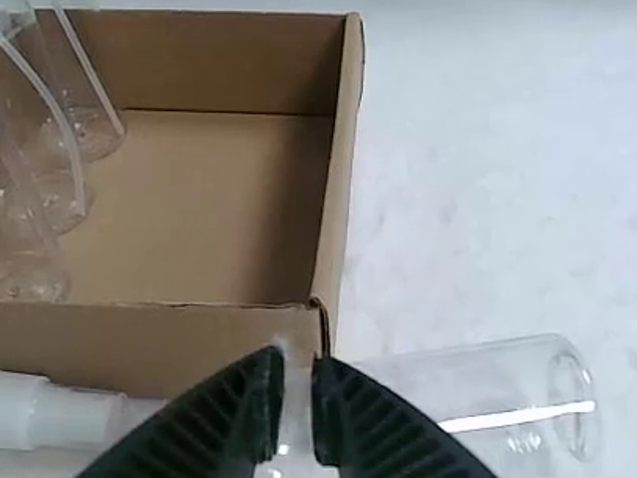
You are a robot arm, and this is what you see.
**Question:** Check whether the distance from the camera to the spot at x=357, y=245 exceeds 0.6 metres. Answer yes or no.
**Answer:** No

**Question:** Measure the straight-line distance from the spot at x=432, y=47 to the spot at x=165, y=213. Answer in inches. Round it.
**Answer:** Around 7 inches

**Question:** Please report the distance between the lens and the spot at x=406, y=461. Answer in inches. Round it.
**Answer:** Around 4 inches

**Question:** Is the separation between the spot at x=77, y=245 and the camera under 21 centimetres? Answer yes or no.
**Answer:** No

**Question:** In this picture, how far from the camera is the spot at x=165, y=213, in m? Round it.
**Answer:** Around 0.30 metres

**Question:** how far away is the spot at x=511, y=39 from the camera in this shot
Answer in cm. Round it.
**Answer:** Around 40 centimetres

